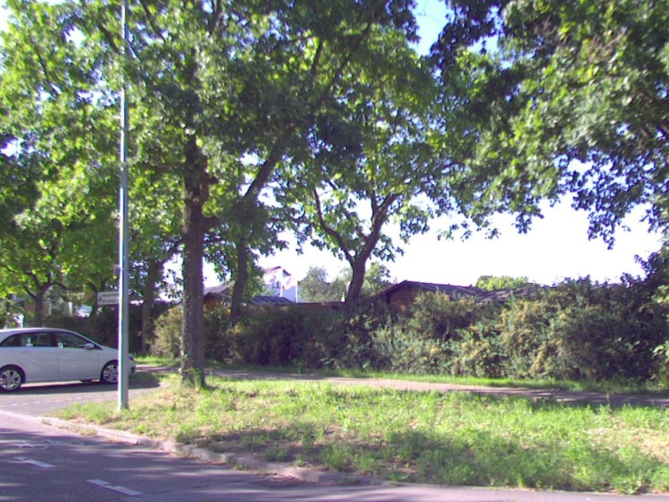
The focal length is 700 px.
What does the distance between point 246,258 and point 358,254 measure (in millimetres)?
4756

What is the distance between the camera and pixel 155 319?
31916 millimetres

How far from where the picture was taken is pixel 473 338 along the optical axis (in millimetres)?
17745

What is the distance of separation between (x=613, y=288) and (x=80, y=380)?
560 inches

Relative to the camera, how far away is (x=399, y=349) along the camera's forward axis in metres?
19.7

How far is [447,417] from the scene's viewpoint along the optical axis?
1017 centimetres

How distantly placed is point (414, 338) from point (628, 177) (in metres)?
7.03

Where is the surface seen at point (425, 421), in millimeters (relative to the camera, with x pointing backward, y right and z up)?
(-9574, 1268, -2312)

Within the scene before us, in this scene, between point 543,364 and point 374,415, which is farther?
point 543,364

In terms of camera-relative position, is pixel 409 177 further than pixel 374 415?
Yes

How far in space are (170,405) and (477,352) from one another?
802cm

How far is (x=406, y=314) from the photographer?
21.2 metres

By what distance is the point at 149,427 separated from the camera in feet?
34.3

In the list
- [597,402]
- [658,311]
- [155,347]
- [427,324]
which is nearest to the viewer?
[597,402]

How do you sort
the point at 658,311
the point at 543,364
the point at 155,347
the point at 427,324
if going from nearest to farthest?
the point at 658,311
the point at 543,364
the point at 427,324
the point at 155,347

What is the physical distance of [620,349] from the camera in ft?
49.1

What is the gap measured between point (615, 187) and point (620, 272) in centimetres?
218

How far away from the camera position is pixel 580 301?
16.5 meters

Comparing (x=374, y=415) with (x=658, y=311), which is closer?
(x=374, y=415)

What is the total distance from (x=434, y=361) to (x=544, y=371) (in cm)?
317

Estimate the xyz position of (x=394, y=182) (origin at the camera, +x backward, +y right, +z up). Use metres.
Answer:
(-18.34, 1.59, 1.70)

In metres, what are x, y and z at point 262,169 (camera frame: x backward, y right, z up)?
(-14.06, -1.35, 1.52)

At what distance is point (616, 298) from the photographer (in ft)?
53.1
